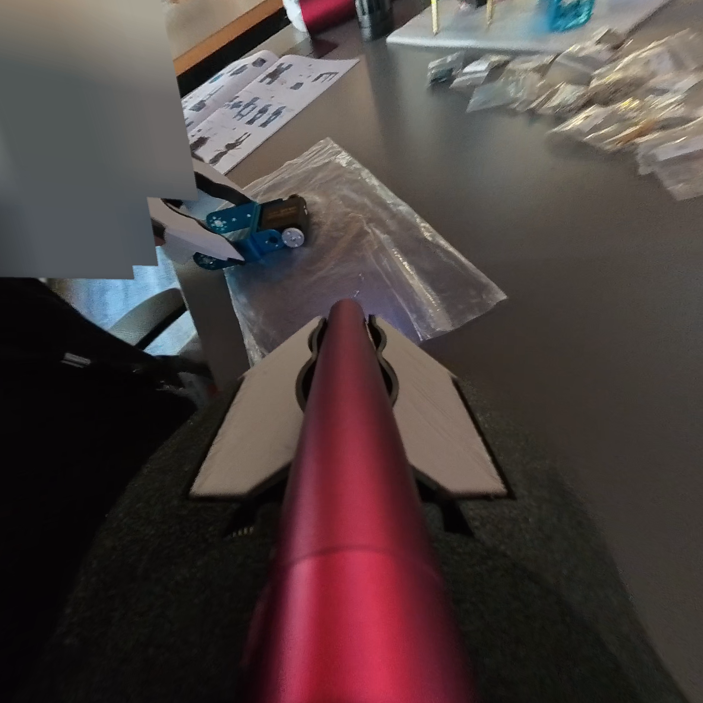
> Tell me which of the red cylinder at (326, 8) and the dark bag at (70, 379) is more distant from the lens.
The farther one is the red cylinder.
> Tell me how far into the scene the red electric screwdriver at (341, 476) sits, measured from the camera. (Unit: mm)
Somewhere near 53 millimetres.
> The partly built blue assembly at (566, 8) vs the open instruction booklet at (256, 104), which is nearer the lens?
The partly built blue assembly, by the look of it.
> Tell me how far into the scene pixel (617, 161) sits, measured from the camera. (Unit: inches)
It's roughly 8.3 inches from the lens.
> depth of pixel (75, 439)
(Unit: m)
I'd say 0.191 metres.
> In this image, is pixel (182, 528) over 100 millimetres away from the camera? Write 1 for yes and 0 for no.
0
